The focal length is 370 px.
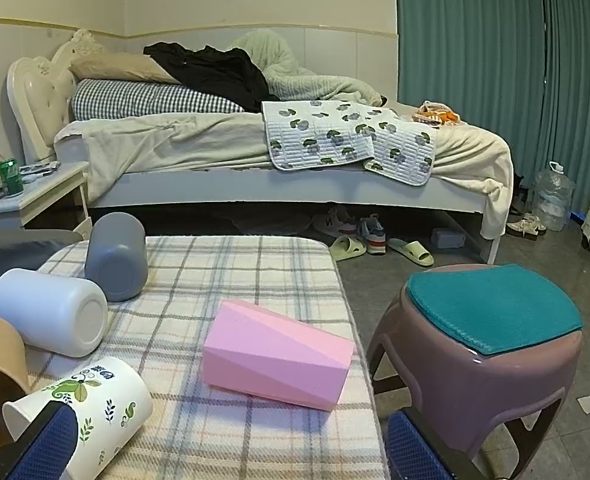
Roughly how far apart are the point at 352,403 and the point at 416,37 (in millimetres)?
3102

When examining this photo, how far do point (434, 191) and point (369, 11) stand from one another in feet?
6.139

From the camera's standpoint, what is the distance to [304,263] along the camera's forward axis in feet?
1.503

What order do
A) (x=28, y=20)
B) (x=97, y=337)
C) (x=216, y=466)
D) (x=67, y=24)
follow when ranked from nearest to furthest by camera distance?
(x=216, y=466)
(x=97, y=337)
(x=28, y=20)
(x=67, y=24)

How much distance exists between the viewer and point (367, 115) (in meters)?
1.453

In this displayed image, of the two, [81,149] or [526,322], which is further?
[81,149]

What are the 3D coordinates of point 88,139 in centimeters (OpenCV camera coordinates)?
(-80.7, -43.9, 130.7)

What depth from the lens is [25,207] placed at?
2.886ft

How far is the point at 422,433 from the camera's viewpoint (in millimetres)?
86

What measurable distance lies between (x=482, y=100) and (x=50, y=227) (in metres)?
3.273

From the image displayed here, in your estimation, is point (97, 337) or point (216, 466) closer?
point (216, 466)

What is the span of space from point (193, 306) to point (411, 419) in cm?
30.1

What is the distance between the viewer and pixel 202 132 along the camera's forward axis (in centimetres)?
136.1

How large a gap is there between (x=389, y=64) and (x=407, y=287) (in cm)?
268.0

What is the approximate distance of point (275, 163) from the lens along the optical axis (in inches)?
54.62

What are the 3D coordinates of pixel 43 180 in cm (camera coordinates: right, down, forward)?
(-81.5, -23.3, 102.3)

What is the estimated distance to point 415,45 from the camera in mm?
2629

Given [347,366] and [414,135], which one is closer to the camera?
[347,366]

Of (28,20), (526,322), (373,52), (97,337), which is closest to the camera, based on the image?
(97,337)

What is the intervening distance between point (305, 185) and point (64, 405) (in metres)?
1.384

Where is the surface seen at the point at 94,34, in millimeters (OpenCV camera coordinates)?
(-1206, -1412, 1901)

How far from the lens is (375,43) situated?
259.2 cm

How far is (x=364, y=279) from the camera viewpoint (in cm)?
144.5
